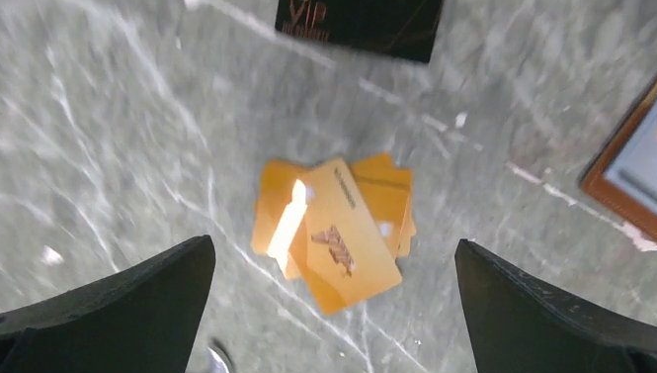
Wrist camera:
What distance is the orange cards at (334, 232) from the camera at? No need to be exact.
It's 25 cm away.

What distance is the surface at (169, 145) from the camera at? No need to be exact.
It's 25 cm away.

What distance is the surface at (191, 243) from the camera at? No need to be exact.
It's 14 cm away.

